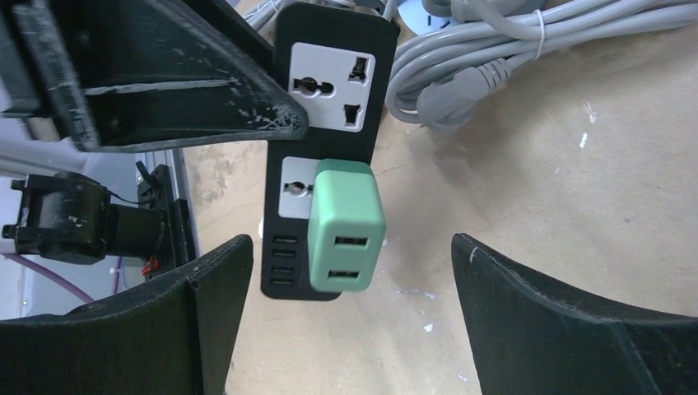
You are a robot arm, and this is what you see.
For the black socket strip to come in line with the fixed gripper, does it have to move right?
yes

The black socket strip is the goal: which vertical direction on screen gets the green USB adapter there?
up

